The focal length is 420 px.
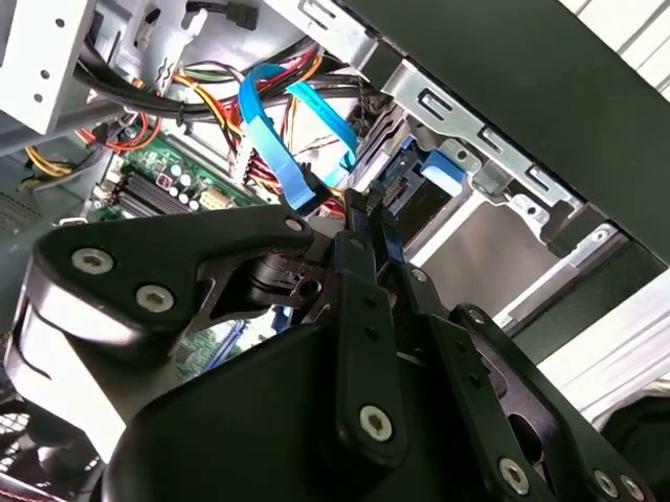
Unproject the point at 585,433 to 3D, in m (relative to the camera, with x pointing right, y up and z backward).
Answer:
(0.056, -0.041, -0.091)

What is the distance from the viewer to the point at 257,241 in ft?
0.33

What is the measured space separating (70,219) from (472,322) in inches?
12.67

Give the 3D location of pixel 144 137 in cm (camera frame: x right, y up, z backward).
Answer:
(-13.6, 8.0, -29.6)

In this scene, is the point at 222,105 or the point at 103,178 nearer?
the point at 222,105

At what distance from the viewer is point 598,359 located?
383mm

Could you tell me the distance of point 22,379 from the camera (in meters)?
0.08

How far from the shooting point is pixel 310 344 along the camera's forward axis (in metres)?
0.08

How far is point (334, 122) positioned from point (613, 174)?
11.8 centimetres

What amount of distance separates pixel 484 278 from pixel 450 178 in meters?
0.11

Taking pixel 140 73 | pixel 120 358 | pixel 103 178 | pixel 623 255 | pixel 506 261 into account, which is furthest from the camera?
pixel 103 178

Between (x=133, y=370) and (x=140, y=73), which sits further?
(x=140, y=73)

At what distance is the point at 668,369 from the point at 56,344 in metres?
0.48

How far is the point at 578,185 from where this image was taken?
13.7cm

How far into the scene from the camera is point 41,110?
155 millimetres

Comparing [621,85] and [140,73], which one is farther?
[140,73]

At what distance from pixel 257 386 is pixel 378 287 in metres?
0.04

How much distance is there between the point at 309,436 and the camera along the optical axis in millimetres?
66

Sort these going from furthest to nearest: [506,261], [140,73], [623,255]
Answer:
[140,73]
[506,261]
[623,255]

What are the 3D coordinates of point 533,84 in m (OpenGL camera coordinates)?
(0.060, 0.050, -0.124)

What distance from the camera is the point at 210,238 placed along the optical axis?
3.59 inches

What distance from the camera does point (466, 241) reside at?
0.29 meters

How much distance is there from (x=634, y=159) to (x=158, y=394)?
150 millimetres
